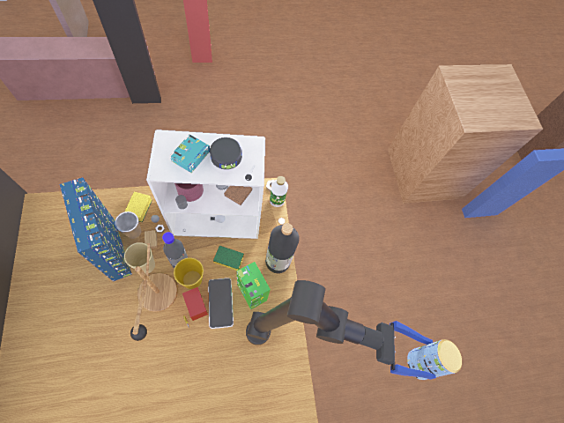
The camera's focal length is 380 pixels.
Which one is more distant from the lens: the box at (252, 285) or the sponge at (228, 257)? The sponge.
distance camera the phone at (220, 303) 1.26 metres.
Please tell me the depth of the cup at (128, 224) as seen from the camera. 1.33 metres.
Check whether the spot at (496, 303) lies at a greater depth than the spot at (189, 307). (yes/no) Yes.
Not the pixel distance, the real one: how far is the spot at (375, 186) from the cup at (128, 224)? 1.65 metres.
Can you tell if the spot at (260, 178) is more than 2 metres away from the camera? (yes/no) No.
